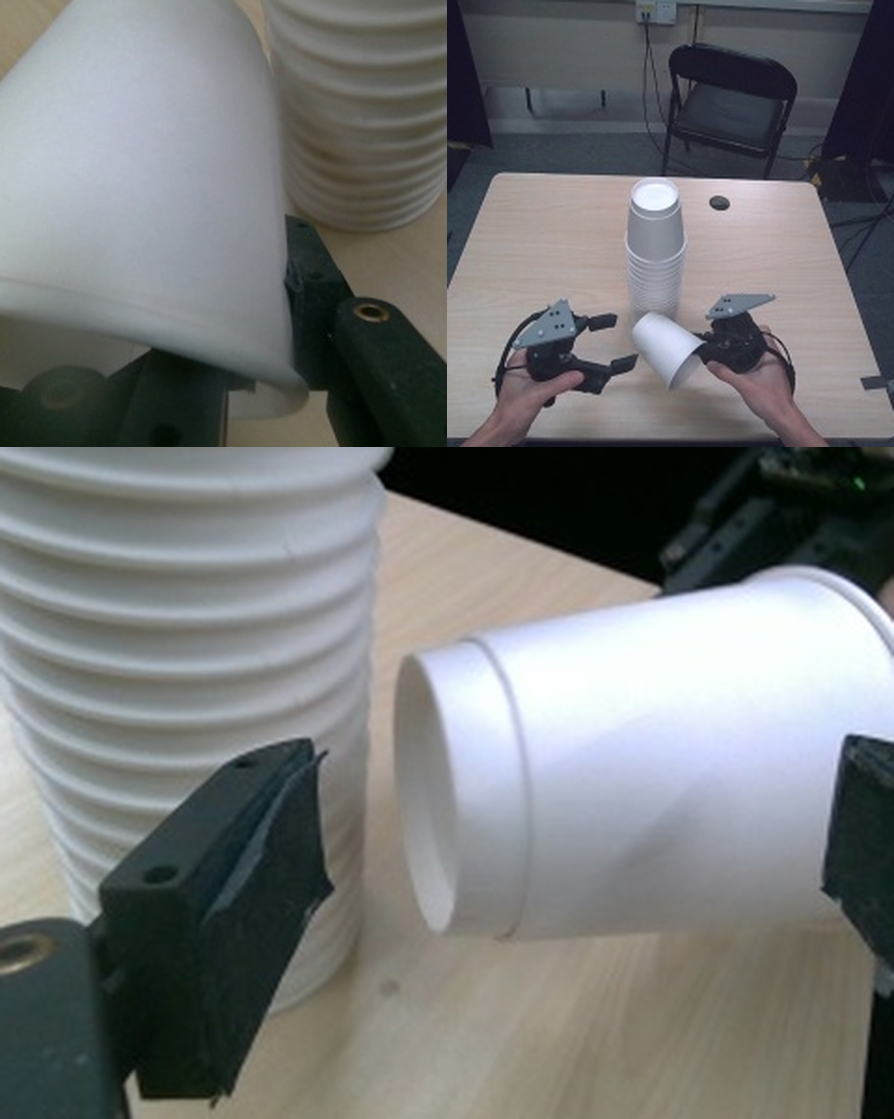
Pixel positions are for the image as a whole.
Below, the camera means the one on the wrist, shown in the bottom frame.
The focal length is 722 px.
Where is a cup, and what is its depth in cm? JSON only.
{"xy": [667, 776], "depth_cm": 14.2}
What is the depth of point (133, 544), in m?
0.135
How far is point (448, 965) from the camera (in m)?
0.253
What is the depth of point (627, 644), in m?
0.151
